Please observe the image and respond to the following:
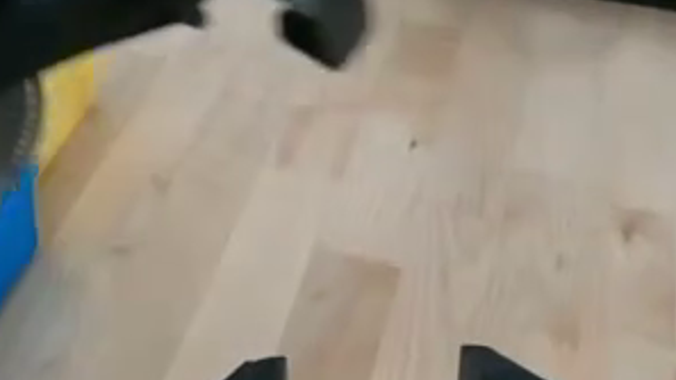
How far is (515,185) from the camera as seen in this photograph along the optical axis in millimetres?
435

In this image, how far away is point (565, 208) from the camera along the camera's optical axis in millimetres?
424

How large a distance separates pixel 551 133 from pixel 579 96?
0.139 feet

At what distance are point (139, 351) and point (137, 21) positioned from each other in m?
0.177

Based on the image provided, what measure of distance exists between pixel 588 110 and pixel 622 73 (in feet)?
0.158

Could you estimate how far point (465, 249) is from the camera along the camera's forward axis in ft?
1.314

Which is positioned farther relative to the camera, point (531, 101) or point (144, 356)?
point (531, 101)

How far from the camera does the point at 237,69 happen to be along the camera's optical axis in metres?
0.497

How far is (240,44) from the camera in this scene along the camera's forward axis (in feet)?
1.692

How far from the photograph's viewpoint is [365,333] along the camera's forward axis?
363 mm

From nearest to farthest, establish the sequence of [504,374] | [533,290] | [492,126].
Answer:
[504,374]
[533,290]
[492,126]

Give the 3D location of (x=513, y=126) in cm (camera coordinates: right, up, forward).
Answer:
(10.8, 3.9, 46.9)

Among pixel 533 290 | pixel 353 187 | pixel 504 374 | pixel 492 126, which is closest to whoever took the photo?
pixel 504 374

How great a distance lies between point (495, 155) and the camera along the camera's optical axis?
1.478 feet

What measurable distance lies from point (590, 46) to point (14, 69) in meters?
0.414

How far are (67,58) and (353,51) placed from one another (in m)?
0.089

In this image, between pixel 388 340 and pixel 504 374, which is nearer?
pixel 504 374

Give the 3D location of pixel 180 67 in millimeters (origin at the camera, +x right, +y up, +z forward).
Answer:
(-106, 82, 497)

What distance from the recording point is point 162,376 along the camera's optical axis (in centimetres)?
34.1

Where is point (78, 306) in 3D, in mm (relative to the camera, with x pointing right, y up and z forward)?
(-133, -59, 366)

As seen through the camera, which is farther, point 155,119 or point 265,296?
point 155,119

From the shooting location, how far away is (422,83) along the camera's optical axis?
1.618 feet

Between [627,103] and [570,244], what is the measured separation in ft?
0.432
